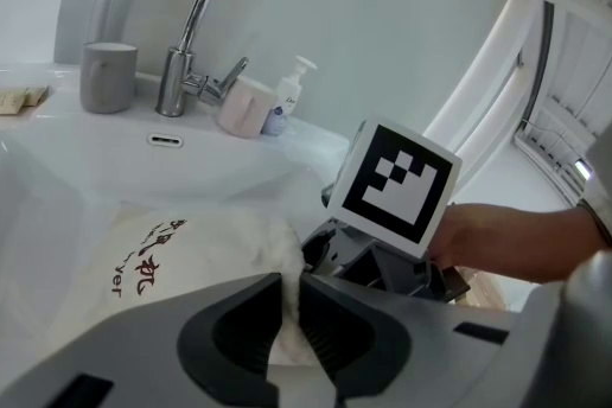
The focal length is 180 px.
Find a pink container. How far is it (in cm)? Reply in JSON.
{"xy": [242, 109], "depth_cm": 27.1}
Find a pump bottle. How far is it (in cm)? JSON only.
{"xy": [287, 96], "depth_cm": 32.2}
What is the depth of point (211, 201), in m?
0.342
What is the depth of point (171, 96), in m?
0.239
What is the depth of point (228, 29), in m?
0.331
